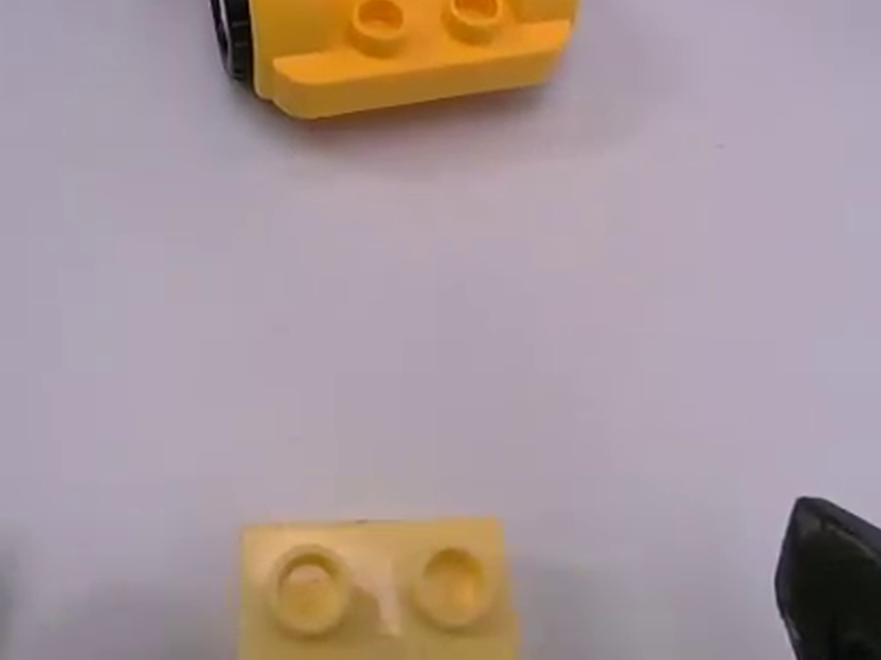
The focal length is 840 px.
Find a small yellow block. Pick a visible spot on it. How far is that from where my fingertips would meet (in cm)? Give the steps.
Where the fingertips would meet: at (376, 552), depth ~ 9.5 cm
Small yellow block: at (379, 631), depth ~ 9.3 cm
Ahead = object depth - fingertip depth = 9.3 - 9.5 = -0.2 cm
Right of the fingertips ~ 0.0 cm
Down from the fingertips ~ 0.8 cm
Straight-line distance = sqrt(ahead**2 + right**2 + down**2) = sqrt((-0.2)**2 + 0.0**2 + 0.8**2) = 0.8 cm
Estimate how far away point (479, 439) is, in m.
0.13
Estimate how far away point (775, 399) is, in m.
0.14
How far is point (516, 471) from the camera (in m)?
0.12
